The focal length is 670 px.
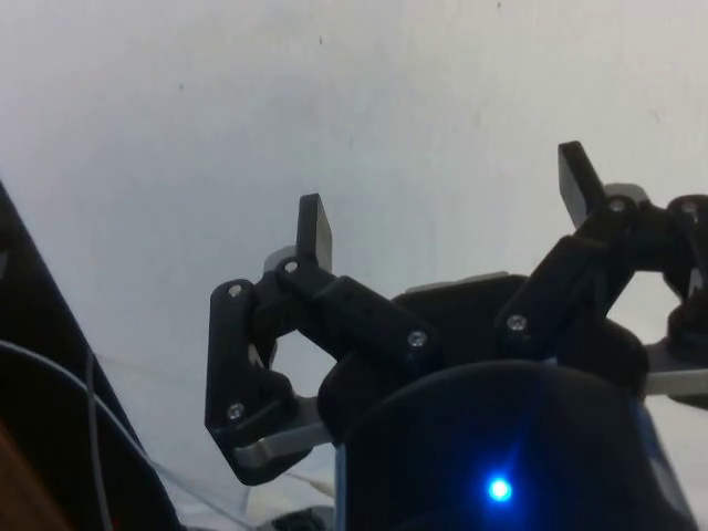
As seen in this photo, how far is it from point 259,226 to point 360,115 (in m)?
0.14

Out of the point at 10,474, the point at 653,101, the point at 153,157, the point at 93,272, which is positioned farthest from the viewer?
the point at 10,474

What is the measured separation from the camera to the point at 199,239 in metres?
0.61

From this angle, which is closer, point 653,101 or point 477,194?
point 653,101

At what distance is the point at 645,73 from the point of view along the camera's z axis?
19.17 inches

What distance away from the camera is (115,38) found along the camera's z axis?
0.50 meters

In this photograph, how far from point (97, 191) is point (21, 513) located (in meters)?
0.63

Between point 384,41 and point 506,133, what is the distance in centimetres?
11.8

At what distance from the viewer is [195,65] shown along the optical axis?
0.51m

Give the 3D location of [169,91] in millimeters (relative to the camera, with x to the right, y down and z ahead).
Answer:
(-143, -143, 520)

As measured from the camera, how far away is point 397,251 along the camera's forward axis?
0.60m

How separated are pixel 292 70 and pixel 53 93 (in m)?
0.19

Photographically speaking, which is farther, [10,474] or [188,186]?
[10,474]

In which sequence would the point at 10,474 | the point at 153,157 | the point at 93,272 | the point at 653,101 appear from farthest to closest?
the point at 10,474, the point at 93,272, the point at 153,157, the point at 653,101

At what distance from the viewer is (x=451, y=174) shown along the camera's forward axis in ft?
1.80

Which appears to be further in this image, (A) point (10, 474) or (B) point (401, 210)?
(A) point (10, 474)

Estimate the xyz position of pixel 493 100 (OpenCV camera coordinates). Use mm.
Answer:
(103, -133, 507)

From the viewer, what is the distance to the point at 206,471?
0.84 m

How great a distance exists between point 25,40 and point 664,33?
459 mm

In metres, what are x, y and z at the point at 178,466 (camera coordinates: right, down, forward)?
(-0.220, 0.234, 0.839)

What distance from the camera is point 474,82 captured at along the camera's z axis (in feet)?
1.64

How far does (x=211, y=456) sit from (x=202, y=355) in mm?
177

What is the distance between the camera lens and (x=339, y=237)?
1.957 ft
